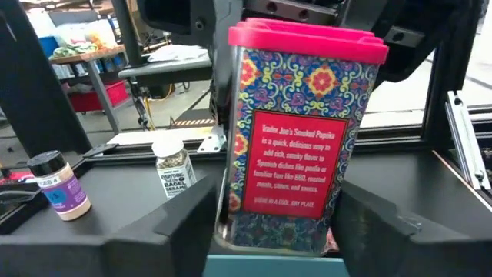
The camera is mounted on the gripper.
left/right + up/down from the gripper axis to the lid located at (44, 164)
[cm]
left: 31.6, then down: 10.4
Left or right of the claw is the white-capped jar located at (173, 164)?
left
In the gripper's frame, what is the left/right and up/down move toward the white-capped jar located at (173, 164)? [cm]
left: 12.1, then down: 10.2
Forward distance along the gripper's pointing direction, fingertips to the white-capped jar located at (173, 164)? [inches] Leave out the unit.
9.3
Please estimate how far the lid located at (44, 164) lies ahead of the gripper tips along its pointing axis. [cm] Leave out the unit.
23.7
